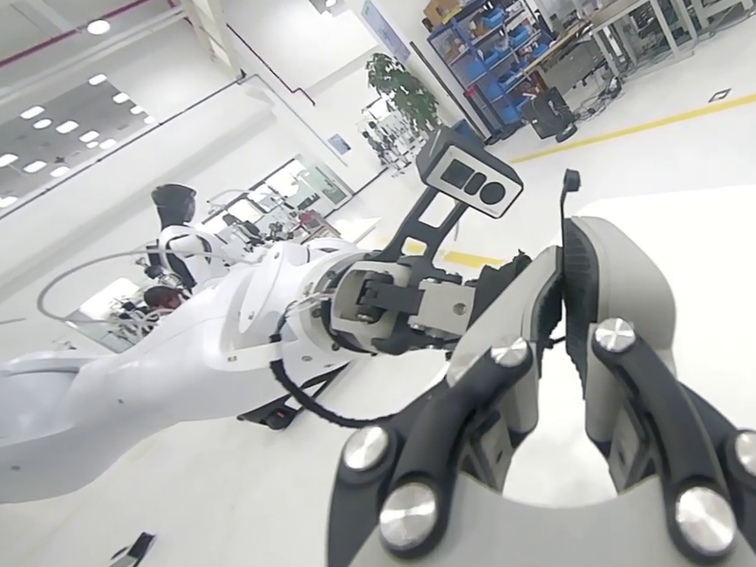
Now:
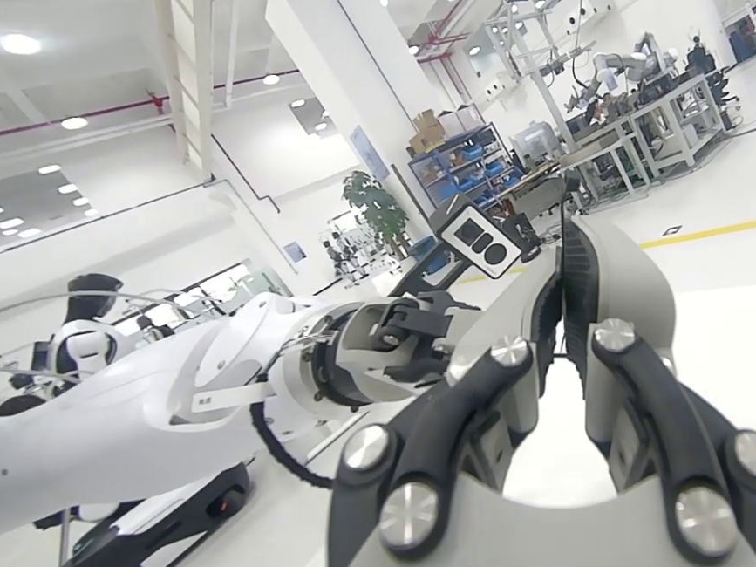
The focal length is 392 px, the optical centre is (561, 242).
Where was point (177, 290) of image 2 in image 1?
[246, 188]
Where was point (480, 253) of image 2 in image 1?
[475, 194]
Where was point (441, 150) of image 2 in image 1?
[459, 19]
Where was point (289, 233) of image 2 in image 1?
[330, 125]
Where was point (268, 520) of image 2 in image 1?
[369, 372]
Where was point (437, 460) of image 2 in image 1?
on the gripper
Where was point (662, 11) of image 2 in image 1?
out of view
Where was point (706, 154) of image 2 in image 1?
out of view
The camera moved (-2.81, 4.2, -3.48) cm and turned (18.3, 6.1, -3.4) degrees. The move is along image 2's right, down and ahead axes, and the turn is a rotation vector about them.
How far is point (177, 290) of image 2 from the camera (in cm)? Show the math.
Same point in image 1: (246, 188)
Lens distortion: small
Corrected for the turn = (246, 188) rotated by (-18.3, -6.1, 3.4) degrees = (171, 293)
Disparity in x = 171 - 177 = -6 px, too small to triangulate
Depth by eye ≈ 554.6 cm
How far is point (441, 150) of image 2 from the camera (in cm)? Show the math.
Same point in image 1: (459, 19)
Lens distortion: small
Corrected for the turn = (459, 19) rotated by (-18.3, -6.1, 3.4) degrees = (437, 153)
Disparity in x = 437 - 441 = -4 px, too small to triangulate
Depth by eye ≈ 484.3 cm
